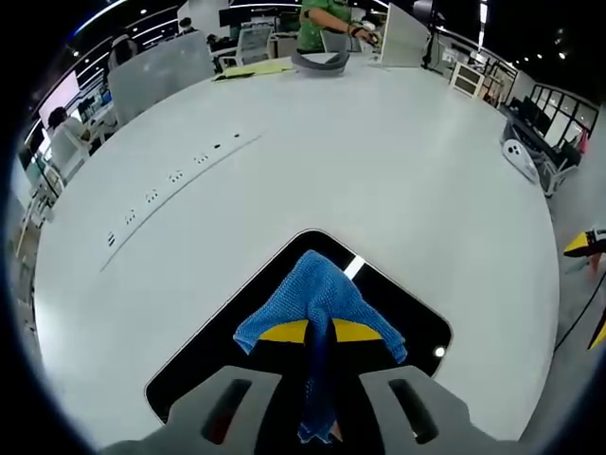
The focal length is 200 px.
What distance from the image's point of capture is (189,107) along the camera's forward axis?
0.351m

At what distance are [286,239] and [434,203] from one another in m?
0.170

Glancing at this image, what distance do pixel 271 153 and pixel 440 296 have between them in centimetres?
24.4

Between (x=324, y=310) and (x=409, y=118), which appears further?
(x=409, y=118)

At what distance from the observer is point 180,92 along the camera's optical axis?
468 mm

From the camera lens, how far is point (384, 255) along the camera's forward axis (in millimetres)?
166

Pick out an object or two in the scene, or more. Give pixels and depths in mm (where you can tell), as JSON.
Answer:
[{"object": "blue cleaning cloth", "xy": [317, 294], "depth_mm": 118}, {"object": "white table", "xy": [379, 161], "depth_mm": 232}, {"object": "dark rectangular mirror", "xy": [398, 313]}]

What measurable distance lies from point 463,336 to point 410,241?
0.354 ft

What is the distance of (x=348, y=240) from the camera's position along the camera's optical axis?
172 millimetres

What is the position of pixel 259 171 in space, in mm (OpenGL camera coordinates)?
(-62, 70, -215)

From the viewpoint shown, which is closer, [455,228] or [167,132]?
[455,228]

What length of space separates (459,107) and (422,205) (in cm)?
62.9

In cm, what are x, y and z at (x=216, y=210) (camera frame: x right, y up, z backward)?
(-9.9, 2.2, -18.5)

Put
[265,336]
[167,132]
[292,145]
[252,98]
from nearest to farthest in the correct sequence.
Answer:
[265,336]
[292,145]
[167,132]
[252,98]

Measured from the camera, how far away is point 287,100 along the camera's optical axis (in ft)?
1.095

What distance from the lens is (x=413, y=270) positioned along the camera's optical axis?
0.158 metres

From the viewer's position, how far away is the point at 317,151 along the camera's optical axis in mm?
237

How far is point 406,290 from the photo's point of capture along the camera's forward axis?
14.3 centimetres
